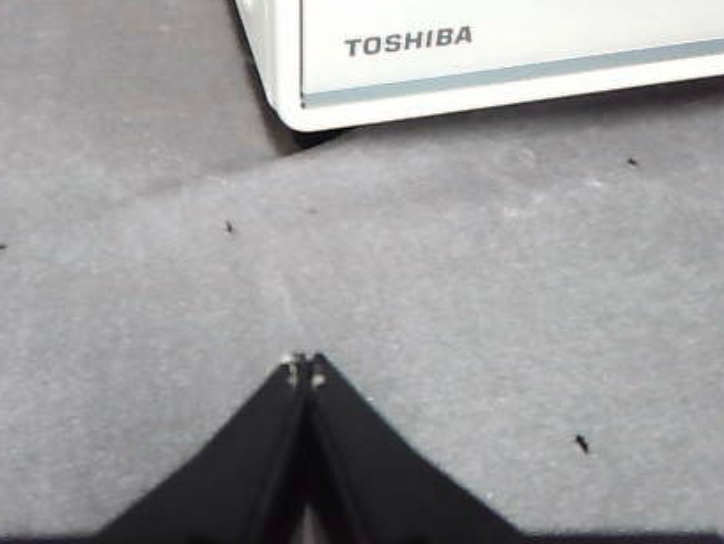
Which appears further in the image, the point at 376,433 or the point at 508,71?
the point at 508,71

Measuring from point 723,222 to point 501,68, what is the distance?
0.088 metres

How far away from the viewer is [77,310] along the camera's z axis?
234 mm

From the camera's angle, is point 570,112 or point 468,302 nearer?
point 468,302

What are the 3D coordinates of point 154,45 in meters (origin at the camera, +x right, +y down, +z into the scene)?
(-0.088, -0.097, 0.333)

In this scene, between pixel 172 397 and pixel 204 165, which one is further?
pixel 204 165

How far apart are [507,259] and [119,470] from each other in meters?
0.131

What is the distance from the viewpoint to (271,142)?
0.292 meters

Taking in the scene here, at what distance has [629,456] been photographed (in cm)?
21.2

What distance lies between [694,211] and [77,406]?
20.4 cm

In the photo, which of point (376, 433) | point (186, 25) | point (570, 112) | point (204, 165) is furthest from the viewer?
point (186, 25)

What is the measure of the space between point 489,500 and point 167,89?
0.201m

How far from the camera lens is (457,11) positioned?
0.791 ft

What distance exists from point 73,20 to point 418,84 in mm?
179

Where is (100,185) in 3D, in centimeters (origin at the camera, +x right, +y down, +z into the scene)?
(-9.1, -3.0, 27.2)

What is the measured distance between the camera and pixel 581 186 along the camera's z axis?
282 millimetres

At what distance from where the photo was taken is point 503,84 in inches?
10.30

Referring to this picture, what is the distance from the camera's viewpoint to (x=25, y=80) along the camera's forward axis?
0.312 m

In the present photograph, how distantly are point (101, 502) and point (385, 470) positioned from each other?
126 millimetres

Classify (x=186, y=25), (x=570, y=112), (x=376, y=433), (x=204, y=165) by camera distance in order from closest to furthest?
(x=376, y=433)
(x=204, y=165)
(x=570, y=112)
(x=186, y=25)

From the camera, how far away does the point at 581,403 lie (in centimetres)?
22.2

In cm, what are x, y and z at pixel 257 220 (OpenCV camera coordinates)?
(-3.5, -1.7, 26.4)

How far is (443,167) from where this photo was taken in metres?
0.286
